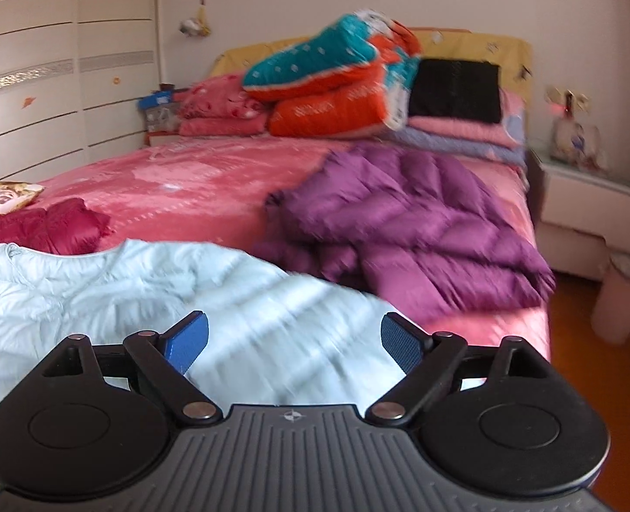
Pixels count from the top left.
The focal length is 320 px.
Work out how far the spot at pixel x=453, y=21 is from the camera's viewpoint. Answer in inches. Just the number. 43.9
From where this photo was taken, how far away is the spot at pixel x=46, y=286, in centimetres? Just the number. 28.7
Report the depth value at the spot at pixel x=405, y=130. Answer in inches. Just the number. 41.0
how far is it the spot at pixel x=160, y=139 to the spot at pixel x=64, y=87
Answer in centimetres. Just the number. 87.5
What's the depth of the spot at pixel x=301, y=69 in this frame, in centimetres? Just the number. 101.4
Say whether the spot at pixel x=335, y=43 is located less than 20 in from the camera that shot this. no
